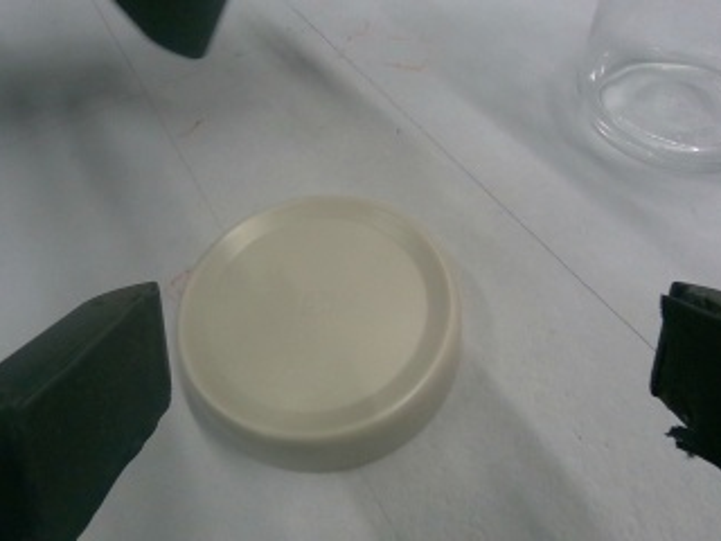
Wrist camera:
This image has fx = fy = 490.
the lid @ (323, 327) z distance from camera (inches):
5
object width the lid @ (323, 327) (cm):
8
